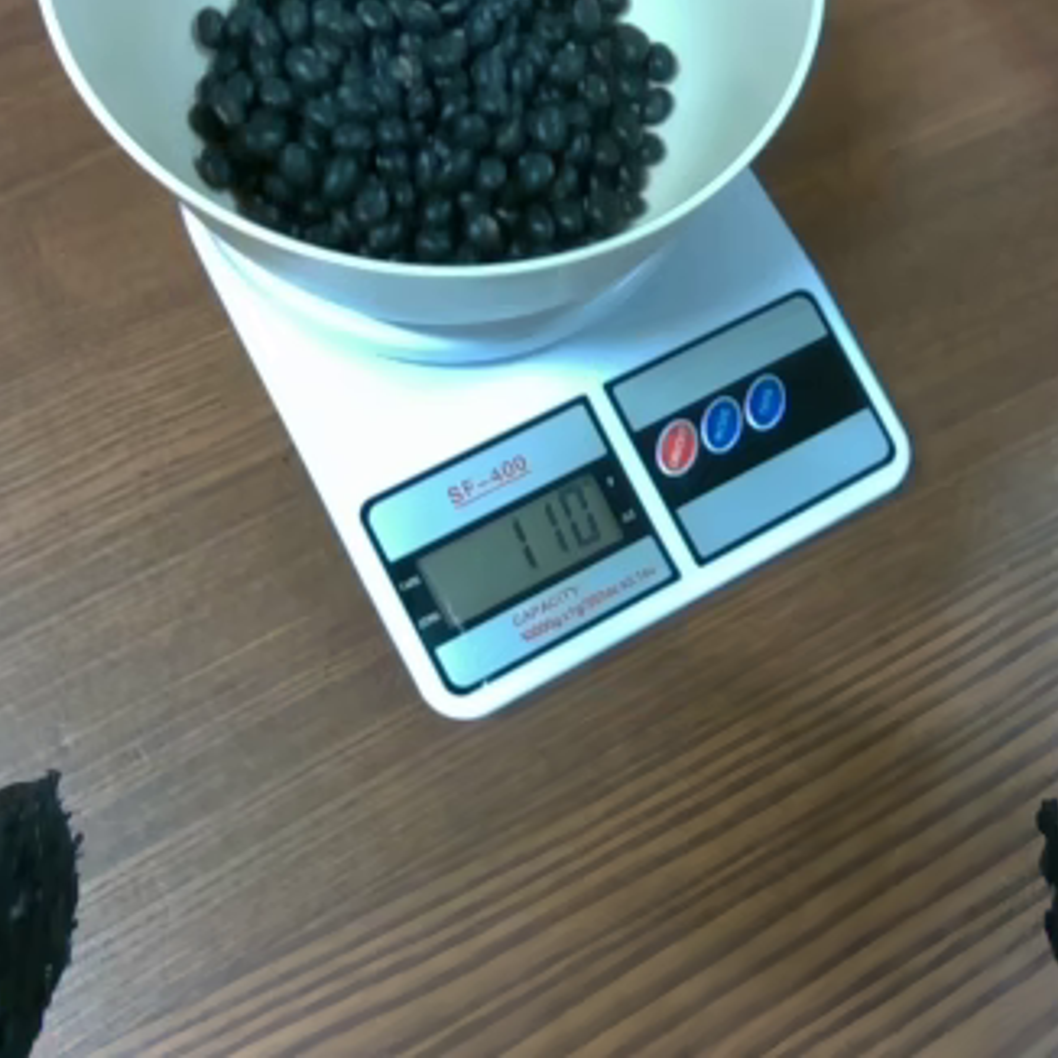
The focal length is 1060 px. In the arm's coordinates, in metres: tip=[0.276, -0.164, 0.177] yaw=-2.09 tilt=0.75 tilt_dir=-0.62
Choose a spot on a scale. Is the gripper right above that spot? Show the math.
Scale: at (579, 459)
Going straight down, the gripper lands at: (516, 812)
Error right in the picture ≈ 0.013 m
Error up in the picture ≈ 0.089 m
Picture right, in the arm's axes = (cos(yaw), sin(yaw)) = (cos(-2.09), sin(-2.09)) = (-0.496, -0.868)
Picture up, in the arm's axes = (-sin(yaw), cos(yaw)) = (0.868, -0.496)
Move = error right × picture right + error up × picture up = 0.013 × (-0.496, -0.868) + 0.089 × (0.868, -0.496) = (0.071, -0.055) m
Goal = tip + move = (0.276, -0.164) + (0.071, -0.055) = (0.347, -0.219) m
Distance to move = √(0.071² + (-0.055)²) = 0.090 m
Lined up (within 0.02 m)? 0.090 ≥ 0.02, so no
